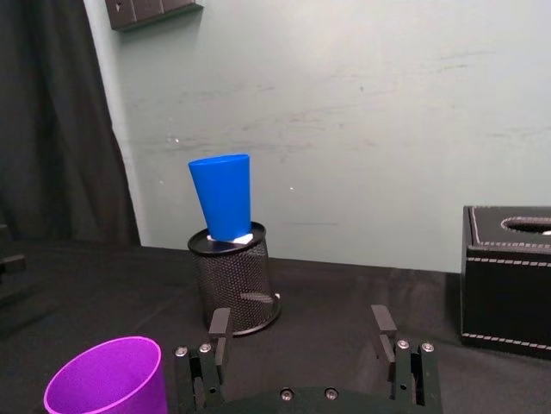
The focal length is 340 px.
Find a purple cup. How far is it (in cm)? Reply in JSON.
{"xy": [108, 376], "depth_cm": 23.3}
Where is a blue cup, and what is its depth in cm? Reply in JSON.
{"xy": [222, 196], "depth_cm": 32.8}
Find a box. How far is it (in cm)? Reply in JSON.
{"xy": [507, 275], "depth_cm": 26.5}
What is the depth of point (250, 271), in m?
0.333
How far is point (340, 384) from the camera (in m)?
0.272
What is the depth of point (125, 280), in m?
0.520
